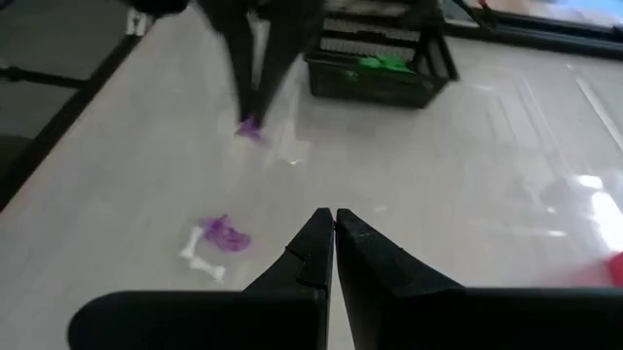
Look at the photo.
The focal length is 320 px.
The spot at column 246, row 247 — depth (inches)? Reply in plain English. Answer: In camera coordinates, the spot at column 246, row 247 has a depth of 9.3 in.
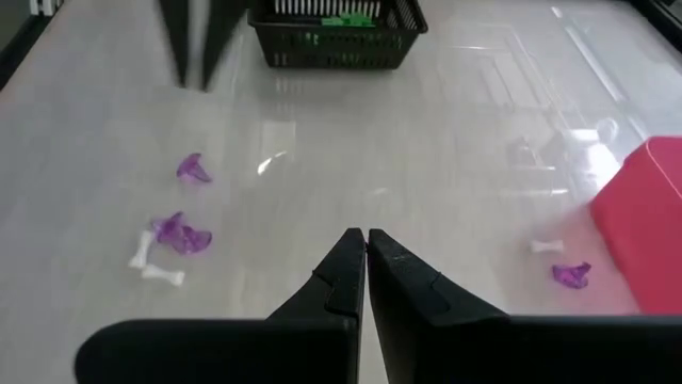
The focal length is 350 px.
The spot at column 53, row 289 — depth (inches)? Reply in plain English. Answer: In camera coordinates, the spot at column 53, row 289 has a depth of 7.9 in.
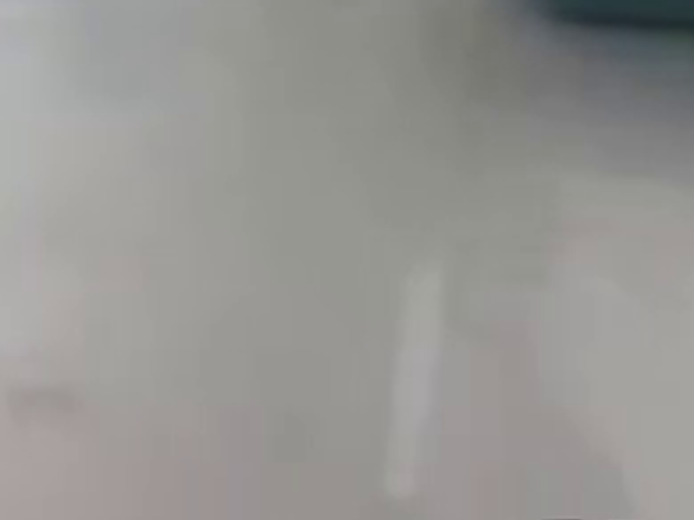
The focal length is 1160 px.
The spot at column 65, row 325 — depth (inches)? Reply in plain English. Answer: In camera coordinates, the spot at column 65, row 325 has a depth of 13.5 in.
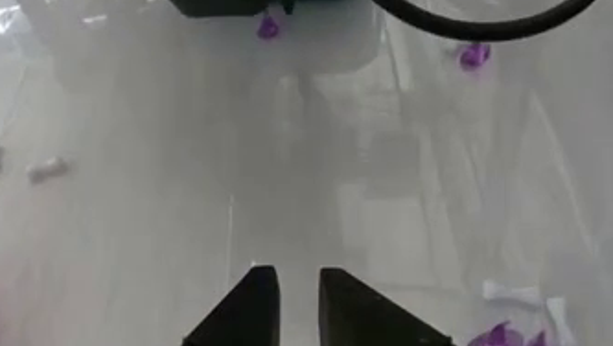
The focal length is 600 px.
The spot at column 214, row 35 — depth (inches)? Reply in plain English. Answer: In camera coordinates, the spot at column 214, row 35 has a depth of 17.0 in.
